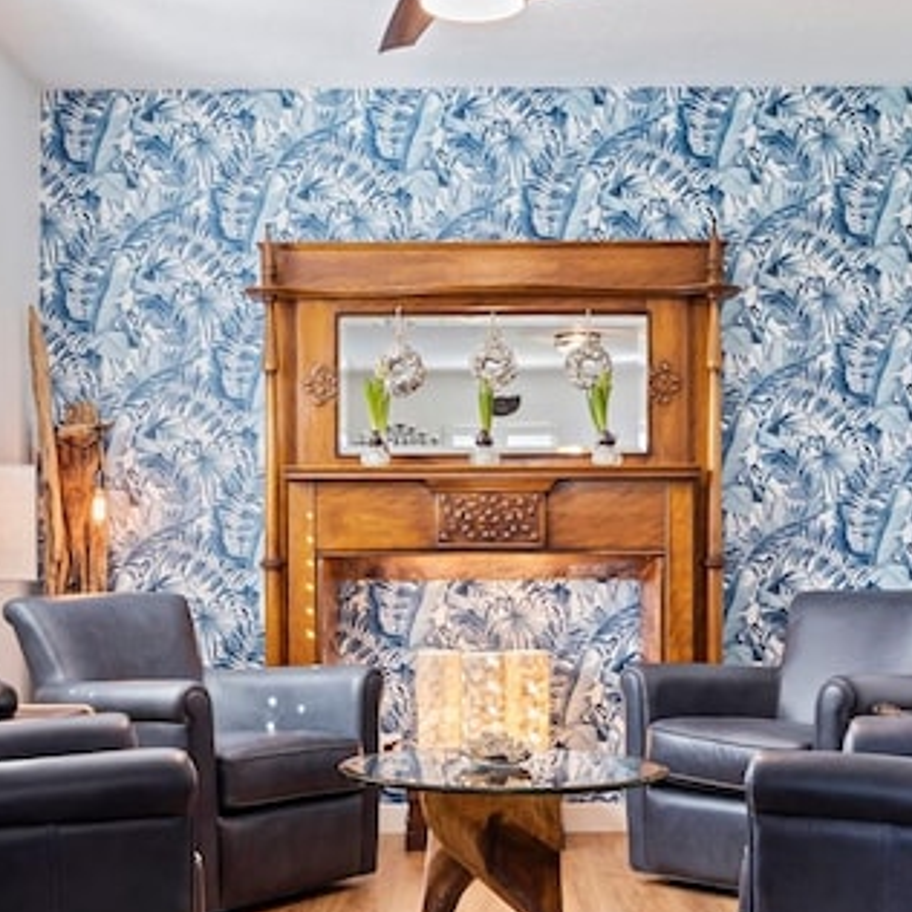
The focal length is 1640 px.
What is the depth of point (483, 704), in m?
4.043
